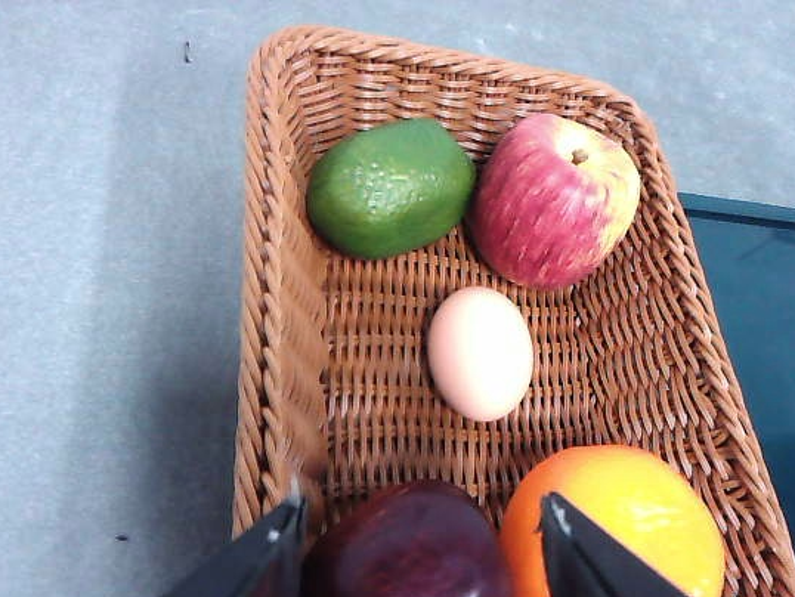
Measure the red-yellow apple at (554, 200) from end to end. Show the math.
Physical size ≈ 7.6 cm
Edge pixels: (510, 280), (594, 130)
Size in pixels = √((594 − 510)² + (280 − 130)²) = 172 px
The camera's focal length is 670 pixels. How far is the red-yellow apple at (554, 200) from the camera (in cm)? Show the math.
Depth = focal length × physical size / size in pixels = 670 × 7.6 / 172 = 29.6 cm
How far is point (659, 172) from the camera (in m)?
0.324
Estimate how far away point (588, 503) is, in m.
0.229
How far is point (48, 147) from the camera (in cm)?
30.9
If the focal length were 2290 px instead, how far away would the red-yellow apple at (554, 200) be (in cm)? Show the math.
Depth = focal length × physical size / size in pixels = 2290 × 7.6 / 172 = 101.2 cm
